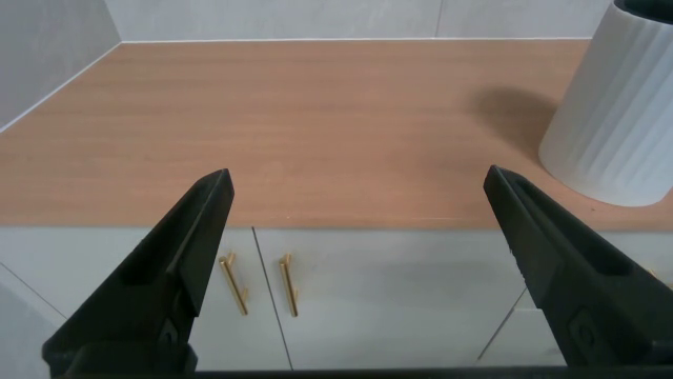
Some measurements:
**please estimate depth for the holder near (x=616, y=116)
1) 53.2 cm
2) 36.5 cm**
2

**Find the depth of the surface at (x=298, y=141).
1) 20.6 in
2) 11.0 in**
1

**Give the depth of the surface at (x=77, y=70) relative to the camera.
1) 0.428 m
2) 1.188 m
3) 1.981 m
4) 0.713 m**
4

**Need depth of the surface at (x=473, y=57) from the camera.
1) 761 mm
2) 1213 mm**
1

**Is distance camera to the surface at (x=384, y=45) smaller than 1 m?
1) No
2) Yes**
2

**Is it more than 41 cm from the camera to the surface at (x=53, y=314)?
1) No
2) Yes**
2

